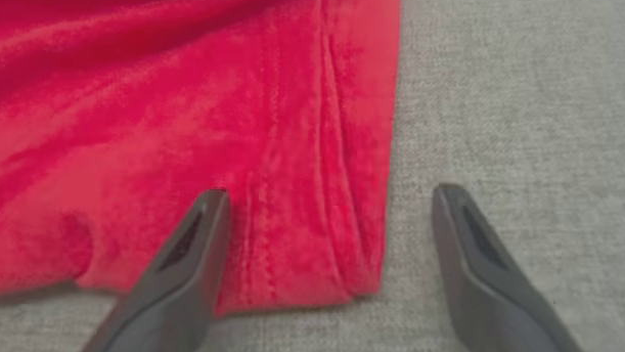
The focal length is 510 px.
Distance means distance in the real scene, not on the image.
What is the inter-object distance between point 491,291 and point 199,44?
10.0cm

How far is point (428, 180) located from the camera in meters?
0.11

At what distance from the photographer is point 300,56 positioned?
0.13 meters

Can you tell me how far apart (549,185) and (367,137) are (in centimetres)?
4.0

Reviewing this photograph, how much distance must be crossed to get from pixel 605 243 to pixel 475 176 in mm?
28

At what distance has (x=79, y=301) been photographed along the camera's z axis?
0.11 m

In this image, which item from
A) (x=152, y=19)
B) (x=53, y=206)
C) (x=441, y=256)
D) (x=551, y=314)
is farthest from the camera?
(x=152, y=19)

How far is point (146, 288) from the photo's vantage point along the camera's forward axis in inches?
3.19

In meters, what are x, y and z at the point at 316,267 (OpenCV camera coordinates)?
(0.001, 0.018, 0.099)

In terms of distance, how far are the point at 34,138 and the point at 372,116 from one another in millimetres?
84

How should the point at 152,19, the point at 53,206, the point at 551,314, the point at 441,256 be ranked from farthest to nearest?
the point at 152,19 > the point at 53,206 > the point at 441,256 > the point at 551,314

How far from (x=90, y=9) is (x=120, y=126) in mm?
39

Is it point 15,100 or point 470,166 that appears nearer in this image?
point 470,166

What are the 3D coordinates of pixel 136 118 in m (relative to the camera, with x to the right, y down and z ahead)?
(-0.045, -0.015, 0.128)

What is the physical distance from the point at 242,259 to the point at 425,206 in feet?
0.13

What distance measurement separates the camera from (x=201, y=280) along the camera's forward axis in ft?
0.28

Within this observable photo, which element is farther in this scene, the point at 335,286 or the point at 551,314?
the point at 335,286

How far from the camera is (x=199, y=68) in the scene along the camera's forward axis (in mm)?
134

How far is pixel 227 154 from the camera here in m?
0.12

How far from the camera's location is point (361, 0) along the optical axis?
14.0 centimetres

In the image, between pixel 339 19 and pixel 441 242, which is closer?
pixel 441 242

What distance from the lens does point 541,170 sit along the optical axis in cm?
10.7

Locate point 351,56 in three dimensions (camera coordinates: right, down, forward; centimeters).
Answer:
(1.0, -3.1, 12.9)
